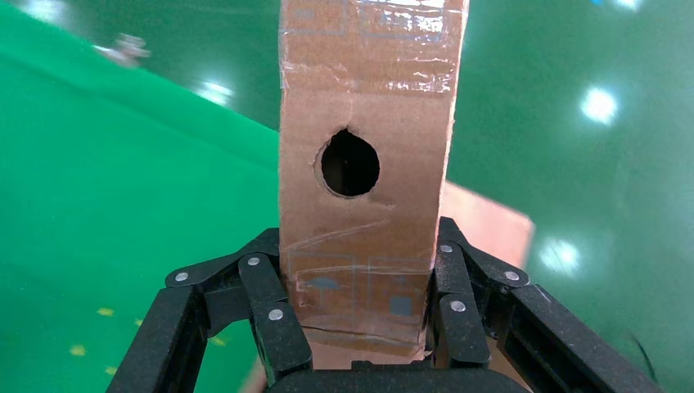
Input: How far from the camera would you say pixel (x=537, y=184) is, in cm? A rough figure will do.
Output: Close to 57 centimetres.
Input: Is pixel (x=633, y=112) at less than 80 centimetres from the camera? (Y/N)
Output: Y
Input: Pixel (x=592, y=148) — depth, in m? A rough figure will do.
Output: It's about 0.59 metres away.
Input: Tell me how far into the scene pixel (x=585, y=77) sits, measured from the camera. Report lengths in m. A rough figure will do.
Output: Around 0.61 metres.
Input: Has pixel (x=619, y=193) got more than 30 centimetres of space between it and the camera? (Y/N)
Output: Y
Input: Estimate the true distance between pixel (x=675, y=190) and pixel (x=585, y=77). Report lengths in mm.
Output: Best guess: 240 millimetres.
